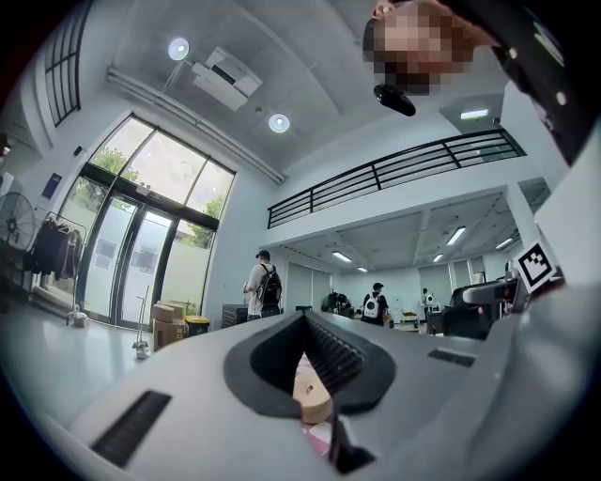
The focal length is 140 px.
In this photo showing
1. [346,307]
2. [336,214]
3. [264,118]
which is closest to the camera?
[336,214]

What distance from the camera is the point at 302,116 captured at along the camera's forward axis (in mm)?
3374

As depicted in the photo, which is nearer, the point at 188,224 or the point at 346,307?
the point at 188,224

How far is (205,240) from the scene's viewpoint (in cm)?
298.4

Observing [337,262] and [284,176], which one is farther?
[337,262]

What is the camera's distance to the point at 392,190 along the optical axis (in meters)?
2.04

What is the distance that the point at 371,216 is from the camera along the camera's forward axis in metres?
2.17

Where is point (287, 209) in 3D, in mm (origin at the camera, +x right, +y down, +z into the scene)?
(-340, -842, 3747)

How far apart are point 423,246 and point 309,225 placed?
3.69 meters

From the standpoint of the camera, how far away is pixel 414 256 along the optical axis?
432.2 cm

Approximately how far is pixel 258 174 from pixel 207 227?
2.44 meters

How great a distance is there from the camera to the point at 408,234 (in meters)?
2.98

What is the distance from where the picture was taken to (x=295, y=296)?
15.471 ft

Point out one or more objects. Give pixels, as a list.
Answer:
- box [313,395]

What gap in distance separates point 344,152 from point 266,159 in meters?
2.56

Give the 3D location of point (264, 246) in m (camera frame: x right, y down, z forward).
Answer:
(-0.979, 0.146, 3.774)

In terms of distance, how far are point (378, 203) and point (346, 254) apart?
270.2cm

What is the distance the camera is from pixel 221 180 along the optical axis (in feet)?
11.60
